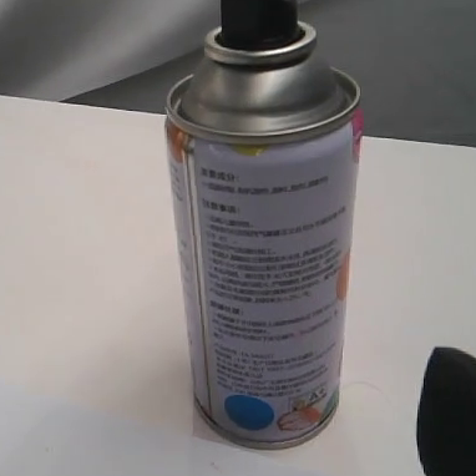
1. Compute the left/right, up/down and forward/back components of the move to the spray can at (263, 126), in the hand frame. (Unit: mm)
21 mm to the right, then 47 mm up, then 69 mm forward.
